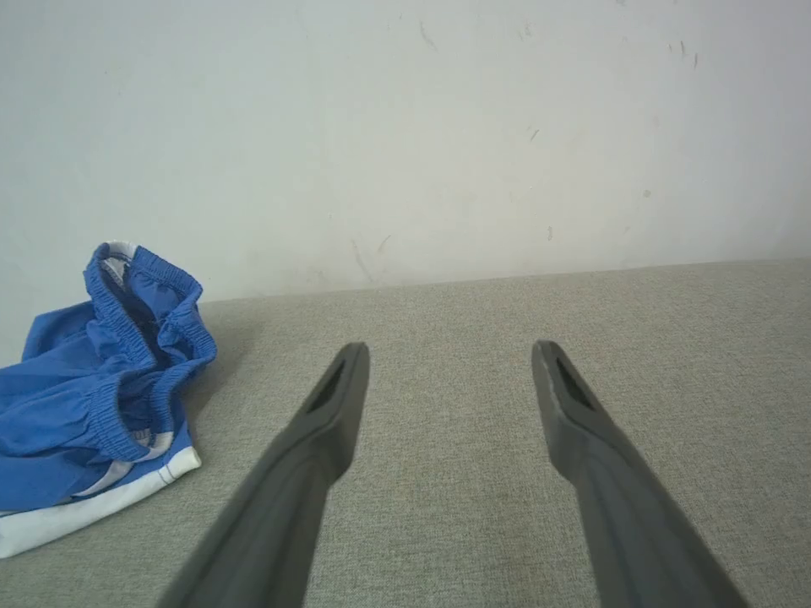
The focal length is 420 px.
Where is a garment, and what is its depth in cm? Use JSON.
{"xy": [76, 446], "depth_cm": 23.9}
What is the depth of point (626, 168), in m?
0.527
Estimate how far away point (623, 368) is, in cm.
30.4
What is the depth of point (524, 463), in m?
0.243
